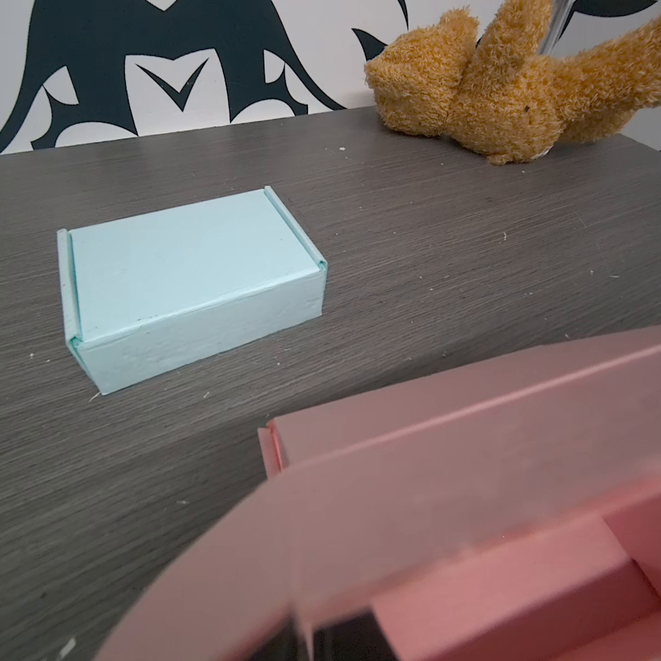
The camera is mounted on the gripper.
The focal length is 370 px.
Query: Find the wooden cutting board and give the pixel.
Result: Not visible
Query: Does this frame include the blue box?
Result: Yes
